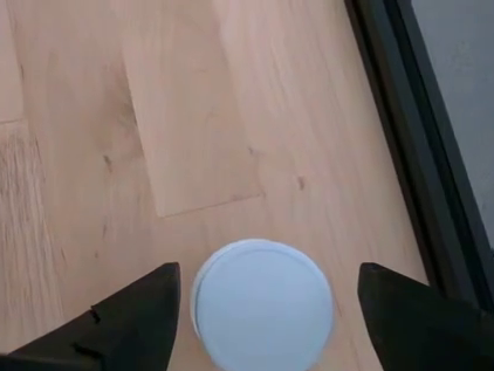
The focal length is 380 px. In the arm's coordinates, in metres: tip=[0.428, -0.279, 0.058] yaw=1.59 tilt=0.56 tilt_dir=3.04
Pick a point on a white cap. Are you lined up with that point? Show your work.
White cap: at (261, 300)
Spot straight below the gripper: (268, 277)
Error right in the picture ≈ -0.004 m
Error up in the picture ≈ -0.006 m
Picture right, in the arm's axes = (cos(yaw), sin(yaw)) = (cos(1.59), sin(1.59)) = (-0.019, 1.000)
Picture up, in the arm's axes = (-sin(yaw), cos(yaw)) = (-1.000, -0.019)
Move = error right · picture right + error up · picture up = -0.004 · (-0.019, 1.000) + (-0.006) · (-1.000, -0.019) = (0.006, -0.004) m
Target = tip + move = (0.428, -0.279) + (0.006, -0.004) = (0.434, -0.283) m
Length of the move = √(0.006² + (-0.004)²) = 0.007 m
Lined up (within 0.02 m)? 0.007 < 0.02, so yes
